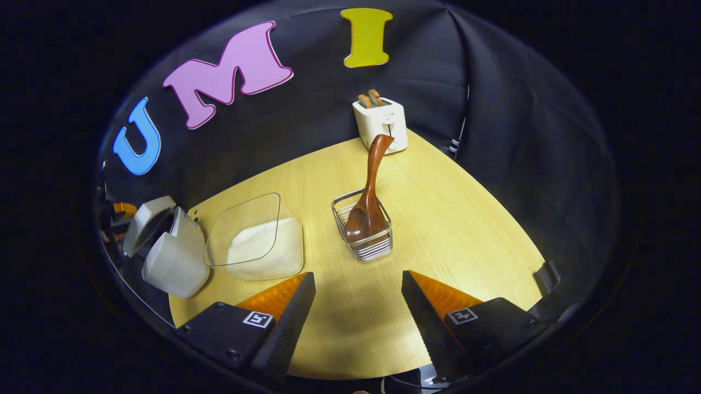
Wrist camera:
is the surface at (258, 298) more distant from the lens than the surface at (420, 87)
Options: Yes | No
No
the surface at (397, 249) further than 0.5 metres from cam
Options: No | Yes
No
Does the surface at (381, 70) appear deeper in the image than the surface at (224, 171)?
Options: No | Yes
No
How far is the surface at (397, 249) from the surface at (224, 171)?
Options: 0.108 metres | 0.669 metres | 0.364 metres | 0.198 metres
0.669 metres
